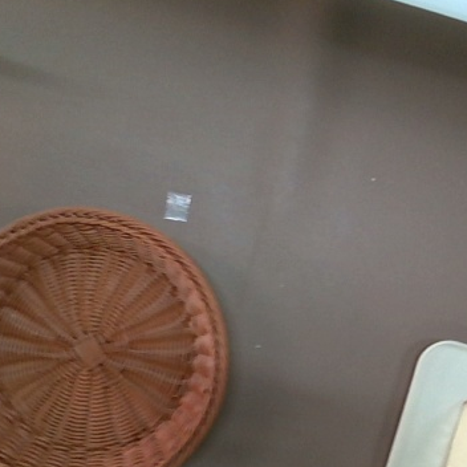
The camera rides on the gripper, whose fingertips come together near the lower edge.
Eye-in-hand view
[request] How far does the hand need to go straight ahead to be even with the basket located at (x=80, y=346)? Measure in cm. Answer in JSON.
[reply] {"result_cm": 38.8}
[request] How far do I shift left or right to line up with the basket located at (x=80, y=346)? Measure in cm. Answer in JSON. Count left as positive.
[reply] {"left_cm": 18.0}
